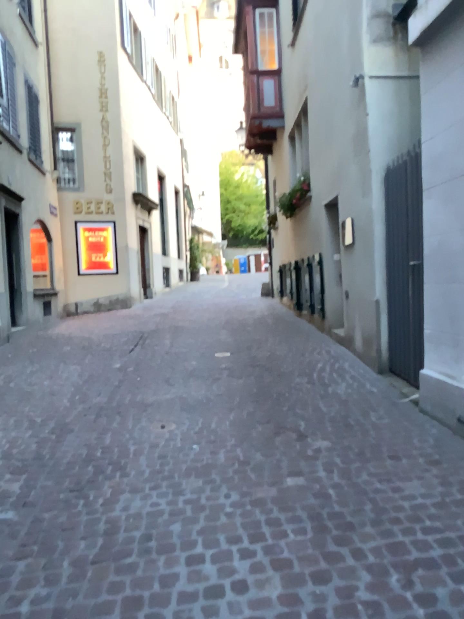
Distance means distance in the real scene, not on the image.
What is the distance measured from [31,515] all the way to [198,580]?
1.15 metres

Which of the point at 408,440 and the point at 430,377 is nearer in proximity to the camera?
the point at 408,440

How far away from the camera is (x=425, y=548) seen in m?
2.19

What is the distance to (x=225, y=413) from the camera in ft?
13.7

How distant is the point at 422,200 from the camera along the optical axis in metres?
3.89

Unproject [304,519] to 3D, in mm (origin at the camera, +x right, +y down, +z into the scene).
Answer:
(357, 1054, 2486)

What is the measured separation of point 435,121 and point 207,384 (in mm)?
3002

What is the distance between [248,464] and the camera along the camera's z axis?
3.20 m

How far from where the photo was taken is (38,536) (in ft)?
8.32

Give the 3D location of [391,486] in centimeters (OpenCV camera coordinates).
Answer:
(88, 100, 280)

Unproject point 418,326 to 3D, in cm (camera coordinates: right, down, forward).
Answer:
(155, 20, 423)

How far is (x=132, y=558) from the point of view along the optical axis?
2.29 m

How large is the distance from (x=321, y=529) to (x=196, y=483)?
870mm

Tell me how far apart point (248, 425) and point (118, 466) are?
40.7 inches

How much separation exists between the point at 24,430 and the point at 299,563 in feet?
8.64

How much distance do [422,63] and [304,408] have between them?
2803 millimetres

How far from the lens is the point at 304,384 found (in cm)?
496

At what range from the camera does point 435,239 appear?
3.72 m

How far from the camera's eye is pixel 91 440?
380 centimetres
